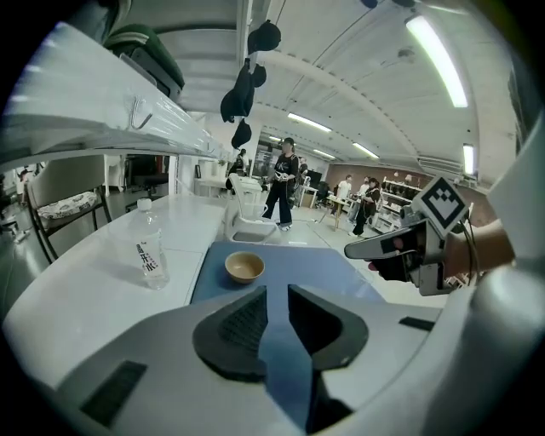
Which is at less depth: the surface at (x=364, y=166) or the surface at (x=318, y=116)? the surface at (x=318, y=116)
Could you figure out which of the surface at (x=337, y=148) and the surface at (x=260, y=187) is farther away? the surface at (x=337, y=148)
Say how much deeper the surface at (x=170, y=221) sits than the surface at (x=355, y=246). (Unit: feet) around 1.3 feet
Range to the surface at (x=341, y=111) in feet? around 7.3 feet
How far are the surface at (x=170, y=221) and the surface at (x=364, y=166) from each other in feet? around 19.1 feet
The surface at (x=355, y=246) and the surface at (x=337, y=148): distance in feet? around 18.9 feet
